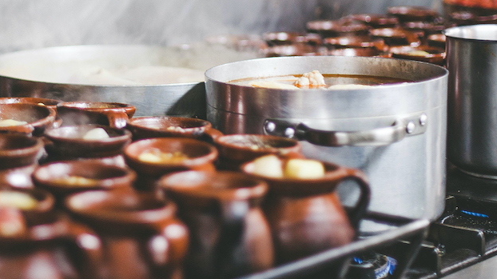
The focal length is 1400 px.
Input: Sanity check: how long is the large stainless stockpot at pixel [351, 121] really? Answer in a sentence.
Output: I'd put the large stainless stockpot at pixel [351, 121] at 32cm.
Input: I need to know which of the brown clay pot at pixel [133, 247] and the large stainless stockpot at pixel [351, 121] is farther from the camera. Answer in a sentence.
Output: The large stainless stockpot is deeper.
Input: distance the brown clay pot at pixel [133, 247] and the large stainless stockpot at pixel [351, 121]
Answer in a sentence.
Output: My estimate is 47cm.
